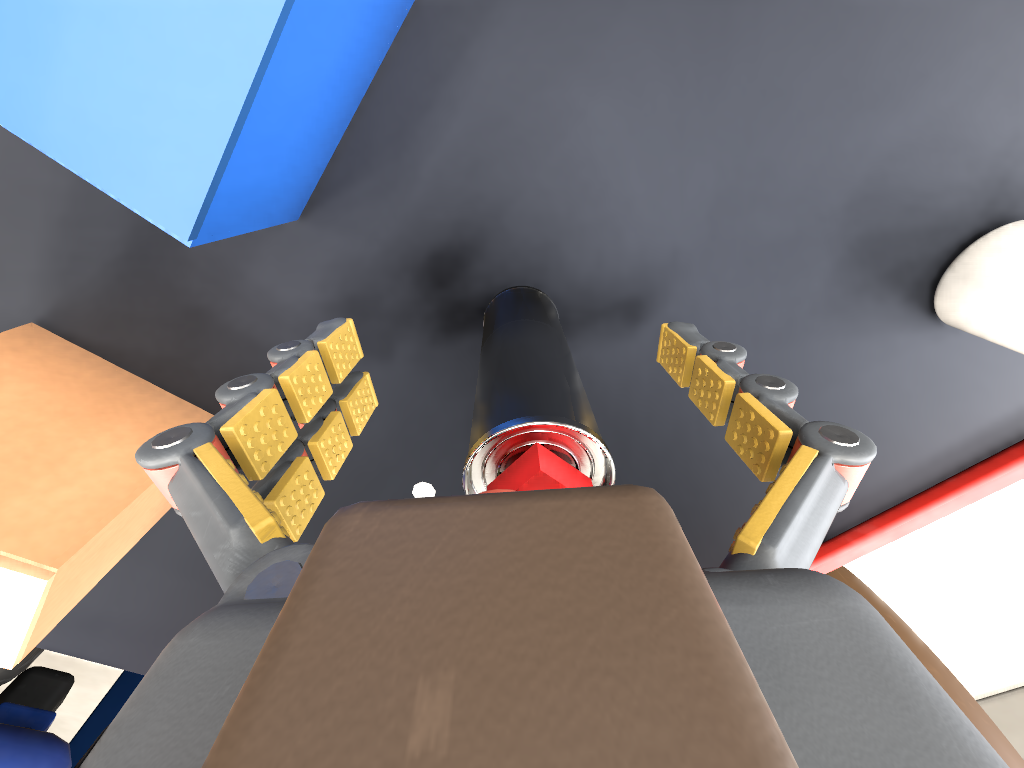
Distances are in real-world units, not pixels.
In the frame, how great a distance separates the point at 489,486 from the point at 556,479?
2.2 centimetres

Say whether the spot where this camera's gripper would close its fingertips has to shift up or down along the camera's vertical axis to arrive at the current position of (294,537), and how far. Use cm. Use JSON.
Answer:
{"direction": "down", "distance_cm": 6.1}

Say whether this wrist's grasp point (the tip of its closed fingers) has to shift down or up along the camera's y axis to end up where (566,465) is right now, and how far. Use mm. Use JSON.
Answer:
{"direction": "down", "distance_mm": 36}

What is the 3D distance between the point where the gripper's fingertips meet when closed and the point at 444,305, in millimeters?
54

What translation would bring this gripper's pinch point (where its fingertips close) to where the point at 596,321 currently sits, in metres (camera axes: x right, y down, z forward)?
(0.047, -0.020, 0.036)

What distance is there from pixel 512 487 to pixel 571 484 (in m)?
0.014

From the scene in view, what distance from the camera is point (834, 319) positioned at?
0.676ft

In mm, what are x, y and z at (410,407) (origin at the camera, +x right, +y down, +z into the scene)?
(-63, 15, 230)

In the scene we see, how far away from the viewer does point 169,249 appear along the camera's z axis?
181 mm

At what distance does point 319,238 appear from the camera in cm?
18.0

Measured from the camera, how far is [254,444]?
0.097 meters

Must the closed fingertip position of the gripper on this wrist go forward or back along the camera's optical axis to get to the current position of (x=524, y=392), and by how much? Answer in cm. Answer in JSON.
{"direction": "back", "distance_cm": 6.5}

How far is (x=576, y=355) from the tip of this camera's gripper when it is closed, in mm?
60

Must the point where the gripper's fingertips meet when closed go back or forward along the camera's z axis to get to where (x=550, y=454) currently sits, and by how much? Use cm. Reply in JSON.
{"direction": "back", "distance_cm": 7.4}

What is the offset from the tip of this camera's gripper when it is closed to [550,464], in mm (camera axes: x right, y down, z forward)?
(10, 34, -78)

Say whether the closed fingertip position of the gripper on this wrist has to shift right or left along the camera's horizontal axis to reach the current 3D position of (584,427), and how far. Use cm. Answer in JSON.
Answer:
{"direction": "right", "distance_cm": 1.9}

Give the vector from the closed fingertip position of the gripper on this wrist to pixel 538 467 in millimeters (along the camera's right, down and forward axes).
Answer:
(7, 34, -82)

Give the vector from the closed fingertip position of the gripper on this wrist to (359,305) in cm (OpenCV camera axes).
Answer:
(-8.1, -2.7, 2.8)

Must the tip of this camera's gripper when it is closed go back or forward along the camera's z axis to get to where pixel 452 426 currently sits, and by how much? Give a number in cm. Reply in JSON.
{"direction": "forward", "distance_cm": 7.0}
